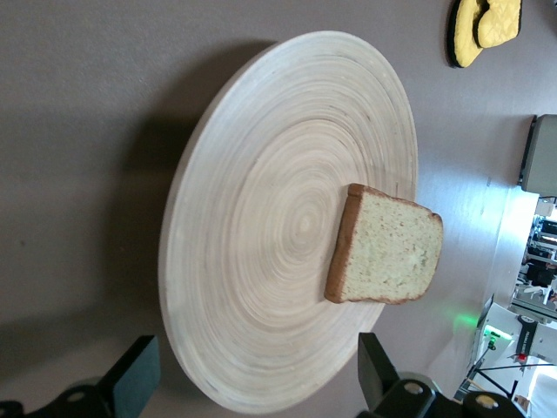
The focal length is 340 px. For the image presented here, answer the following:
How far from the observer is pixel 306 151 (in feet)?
0.908

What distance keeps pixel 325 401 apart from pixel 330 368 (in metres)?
0.137

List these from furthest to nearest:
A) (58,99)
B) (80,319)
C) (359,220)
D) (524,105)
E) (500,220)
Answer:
(500,220)
(524,105)
(359,220)
(80,319)
(58,99)

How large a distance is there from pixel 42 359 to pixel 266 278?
0.502ft

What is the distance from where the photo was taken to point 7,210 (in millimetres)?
154

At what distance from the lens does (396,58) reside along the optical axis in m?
0.375

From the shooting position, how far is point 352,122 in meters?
0.300

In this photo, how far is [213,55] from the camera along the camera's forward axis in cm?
21.3

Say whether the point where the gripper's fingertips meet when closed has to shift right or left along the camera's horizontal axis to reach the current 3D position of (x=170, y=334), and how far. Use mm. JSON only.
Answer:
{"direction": "left", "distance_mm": 51}

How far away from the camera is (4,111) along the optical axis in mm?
146

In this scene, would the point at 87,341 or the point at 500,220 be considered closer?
the point at 87,341

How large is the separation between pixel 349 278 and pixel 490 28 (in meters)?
0.435

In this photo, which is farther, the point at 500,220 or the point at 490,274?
the point at 490,274

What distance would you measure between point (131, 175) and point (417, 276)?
1.034 ft

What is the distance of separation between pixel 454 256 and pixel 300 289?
0.549 m

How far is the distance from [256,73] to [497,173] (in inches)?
34.40

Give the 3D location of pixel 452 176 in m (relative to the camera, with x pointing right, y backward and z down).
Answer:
(0.302, -0.592, -0.064)

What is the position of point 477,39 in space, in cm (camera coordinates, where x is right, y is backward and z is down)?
(28.6, -48.7, -25.2)

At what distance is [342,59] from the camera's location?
24.9 cm

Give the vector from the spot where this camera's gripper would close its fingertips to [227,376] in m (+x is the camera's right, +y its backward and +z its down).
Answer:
(-0.027, -0.070, 0.052)

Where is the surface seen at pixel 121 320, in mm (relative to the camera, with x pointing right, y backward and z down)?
(-99, -207, 66)

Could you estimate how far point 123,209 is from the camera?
0.193 m

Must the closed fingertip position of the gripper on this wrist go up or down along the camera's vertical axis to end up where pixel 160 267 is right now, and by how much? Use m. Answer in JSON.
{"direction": "up", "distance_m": 0.034}

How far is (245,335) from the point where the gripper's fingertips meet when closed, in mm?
99

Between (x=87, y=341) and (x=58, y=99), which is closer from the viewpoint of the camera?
(x=58, y=99)

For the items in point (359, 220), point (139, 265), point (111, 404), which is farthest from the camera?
point (359, 220)

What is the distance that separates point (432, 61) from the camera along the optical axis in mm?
440
